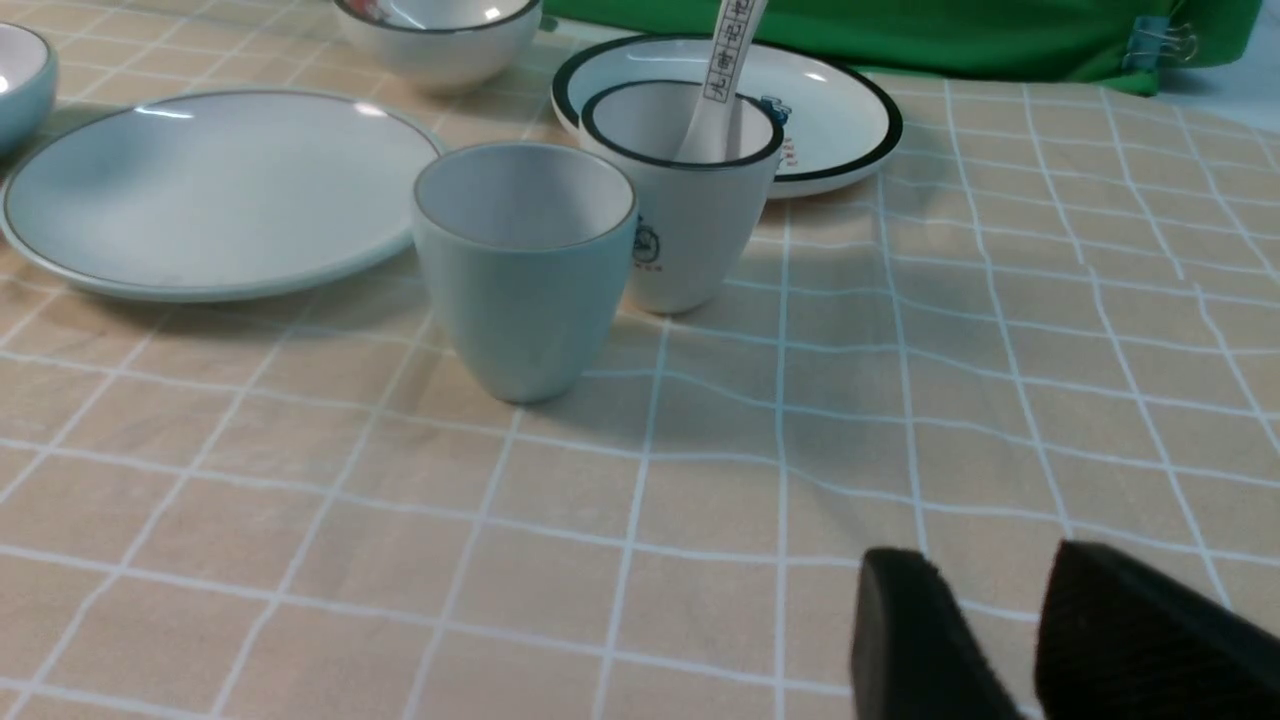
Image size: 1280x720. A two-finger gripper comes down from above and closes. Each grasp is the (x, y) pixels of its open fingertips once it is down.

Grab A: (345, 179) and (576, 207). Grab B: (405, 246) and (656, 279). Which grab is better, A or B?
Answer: B

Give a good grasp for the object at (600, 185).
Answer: [[393, 260], [655, 265]]

